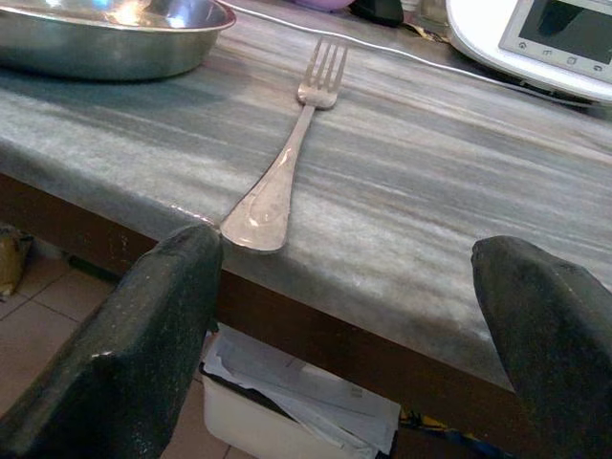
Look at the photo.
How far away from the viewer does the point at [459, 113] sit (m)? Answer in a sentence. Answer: The estimated depth of the point at [459, 113] from the camera is 0.288 m.
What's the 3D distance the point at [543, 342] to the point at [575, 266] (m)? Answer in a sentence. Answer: The vector from the point at [543, 342] to the point at [575, 266] has a length of 0.018 m.
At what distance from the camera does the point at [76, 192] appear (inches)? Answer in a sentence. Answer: The point at [76, 192] sits 5.3 in from the camera.
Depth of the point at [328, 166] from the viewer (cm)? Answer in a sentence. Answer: Along the camera's viewing axis, the point at [328, 166] is 16.6 cm out.
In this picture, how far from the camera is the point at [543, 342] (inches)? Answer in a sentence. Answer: The point at [543, 342] appears at a camera distance of 2.8 in.
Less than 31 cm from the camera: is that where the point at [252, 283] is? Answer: Yes.
